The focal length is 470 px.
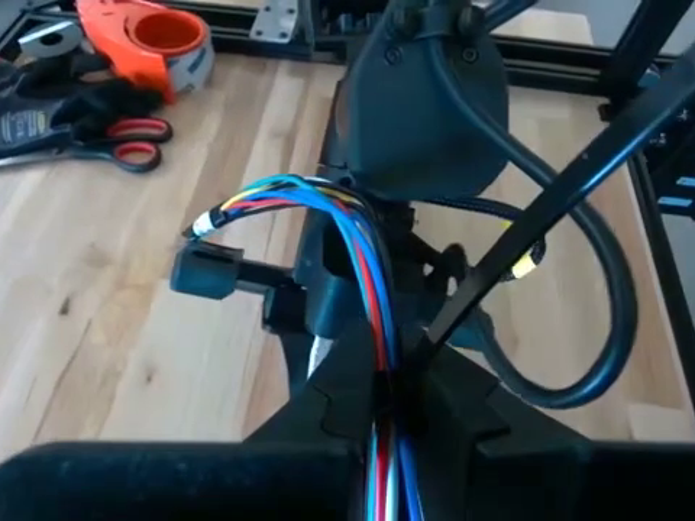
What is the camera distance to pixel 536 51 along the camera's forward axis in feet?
1.907

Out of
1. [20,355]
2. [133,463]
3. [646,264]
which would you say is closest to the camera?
[133,463]

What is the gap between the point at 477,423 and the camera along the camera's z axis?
62mm

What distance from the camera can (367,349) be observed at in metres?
0.089

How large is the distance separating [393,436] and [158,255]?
378mm

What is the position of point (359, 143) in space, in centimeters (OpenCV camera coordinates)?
(0.4, -4.2, 17.1)

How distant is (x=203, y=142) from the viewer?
498mm

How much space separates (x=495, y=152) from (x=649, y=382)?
1.041ft

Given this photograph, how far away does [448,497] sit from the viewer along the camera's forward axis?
0.066 metres

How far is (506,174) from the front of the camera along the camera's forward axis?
1.633 feet

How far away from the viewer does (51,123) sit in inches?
18.49

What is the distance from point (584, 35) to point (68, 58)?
2.073ft

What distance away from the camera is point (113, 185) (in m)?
0.461

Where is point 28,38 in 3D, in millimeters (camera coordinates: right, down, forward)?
(-364, -254, 525)

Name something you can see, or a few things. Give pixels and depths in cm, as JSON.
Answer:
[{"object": "orange tape roll", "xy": [149, 34], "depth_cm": 52.1}]

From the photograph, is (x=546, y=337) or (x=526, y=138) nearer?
(x=546, y=337)

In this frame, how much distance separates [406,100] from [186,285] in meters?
0.142

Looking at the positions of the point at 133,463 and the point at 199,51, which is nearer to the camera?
the point at 133,463
